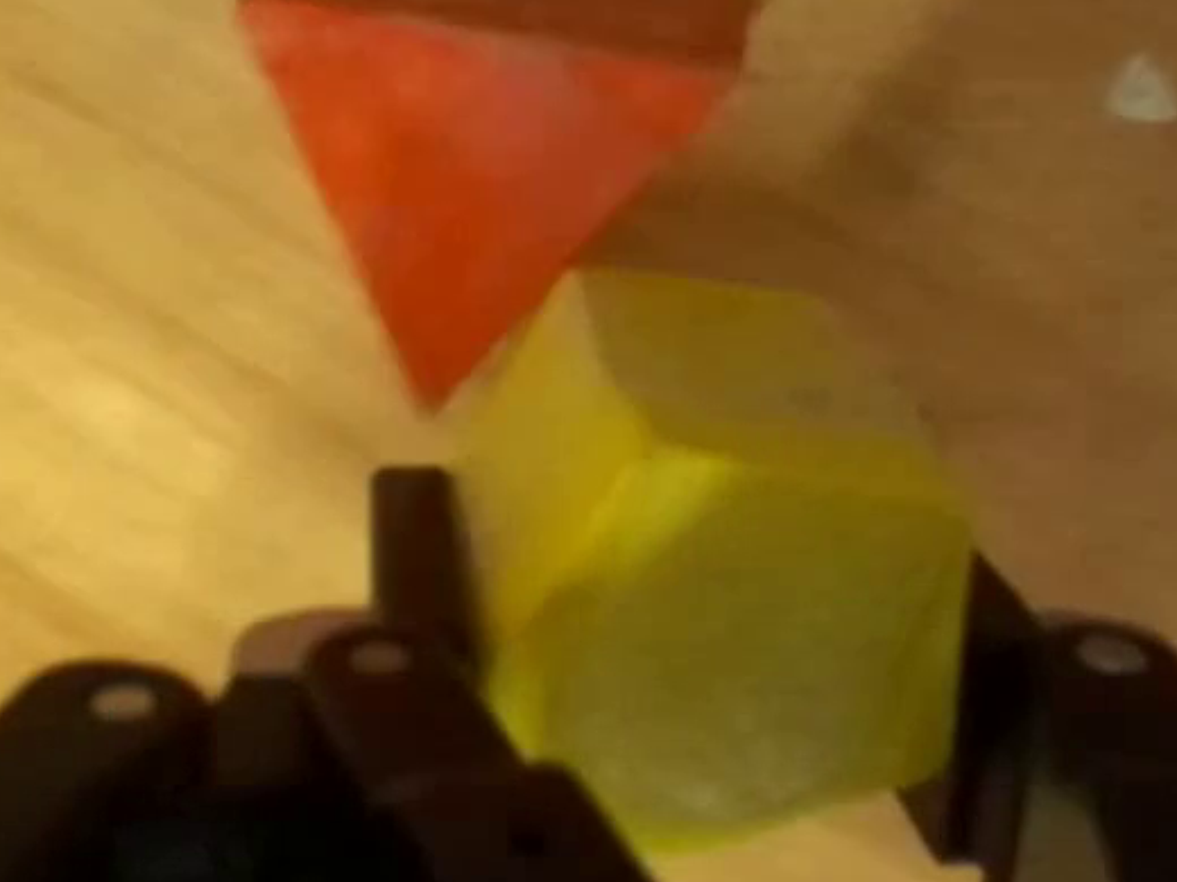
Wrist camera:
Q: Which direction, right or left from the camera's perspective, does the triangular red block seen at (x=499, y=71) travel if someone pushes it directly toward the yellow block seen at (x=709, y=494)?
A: right
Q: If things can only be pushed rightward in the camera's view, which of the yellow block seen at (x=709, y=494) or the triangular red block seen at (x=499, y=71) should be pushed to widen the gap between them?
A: the yellow block
